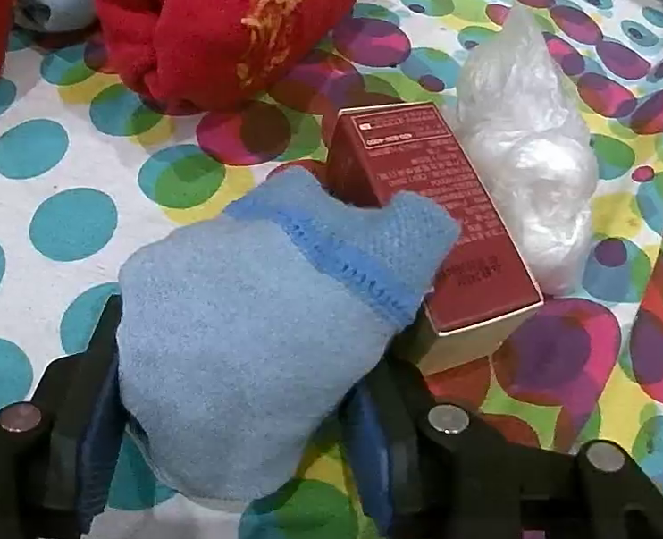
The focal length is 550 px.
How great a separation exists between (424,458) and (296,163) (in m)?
0.098

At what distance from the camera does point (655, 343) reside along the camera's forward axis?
14.1 cm

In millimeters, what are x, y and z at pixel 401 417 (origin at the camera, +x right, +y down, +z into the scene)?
(12, 24, 85)

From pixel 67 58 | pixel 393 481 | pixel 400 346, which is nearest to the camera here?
pixel 393 481

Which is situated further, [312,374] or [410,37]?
[410,37]

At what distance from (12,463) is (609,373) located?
4.93 inches

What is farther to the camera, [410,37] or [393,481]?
[410,37]

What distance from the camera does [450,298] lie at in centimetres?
10.7

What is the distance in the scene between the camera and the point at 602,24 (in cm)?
22.4

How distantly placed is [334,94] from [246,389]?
0.115 m

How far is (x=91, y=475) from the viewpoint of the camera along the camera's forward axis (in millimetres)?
73

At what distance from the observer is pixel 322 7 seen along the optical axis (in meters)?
0.144

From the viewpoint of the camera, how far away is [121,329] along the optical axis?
0.292 ft

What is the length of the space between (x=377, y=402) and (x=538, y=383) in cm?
5.3

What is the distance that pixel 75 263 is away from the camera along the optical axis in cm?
12.9

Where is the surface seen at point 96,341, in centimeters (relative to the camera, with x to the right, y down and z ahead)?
(-4.1, 1.4, 9.2)

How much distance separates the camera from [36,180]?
0.138m

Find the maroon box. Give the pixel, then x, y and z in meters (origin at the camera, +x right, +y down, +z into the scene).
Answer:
[481,260], at (0.031, -0.001, 0.113)
